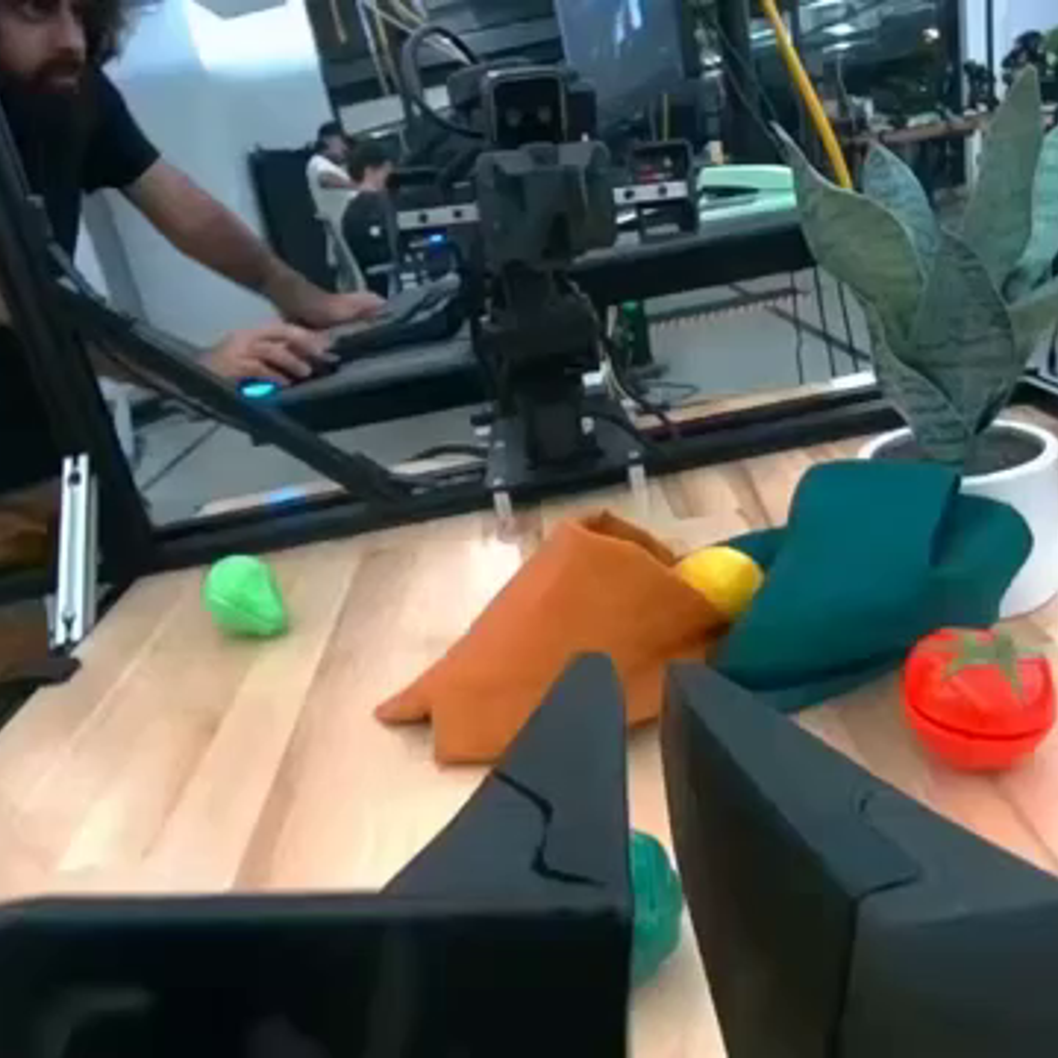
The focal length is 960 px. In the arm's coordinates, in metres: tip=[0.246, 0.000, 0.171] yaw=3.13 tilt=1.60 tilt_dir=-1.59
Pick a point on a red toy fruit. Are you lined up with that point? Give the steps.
Red toy fruit: at (974, 680)
Going straight down, the gripper lands: below the picture
Offset right in the picture ≈ 0.126 m
Offset up in the picture ≈ 0.220 m
Picture right, in the arm's axes = (cos(yaw), sin(yaw)) = (cos(3.13), sin(3.13)) = (-1.000, 0.012)
Picture up, in the arm's axes = (-sin(yaw), cos(yaw)) = (-0.012, -1.000)
Move = offset right × picture right + offset up × picture up = 0.126 × (-1.000, 0.012) + 0.220 × (-0.012, -1.000) = (-0.129, -0.218) m
New position = tip + move = (0.246, 0.000) + (-0.129, -0.218) = (0.117, -0.218) m
Length of the move = √((-0.129)² + (-0.218)²) = 0.253 m
Lined up (within 0.02 m)? 0.253 ≥ 0.02, so no
